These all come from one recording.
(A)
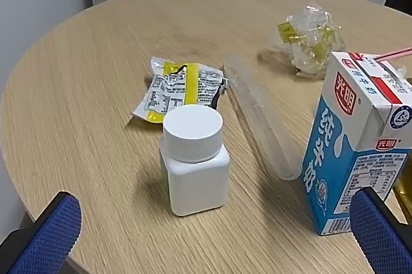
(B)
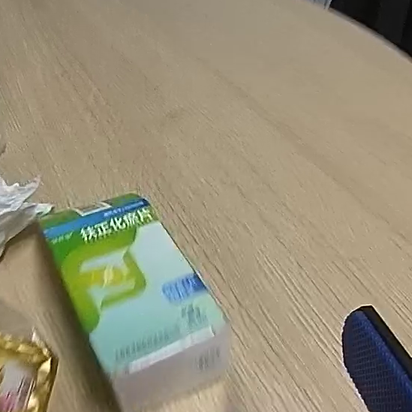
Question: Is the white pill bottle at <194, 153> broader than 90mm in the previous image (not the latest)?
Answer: nope

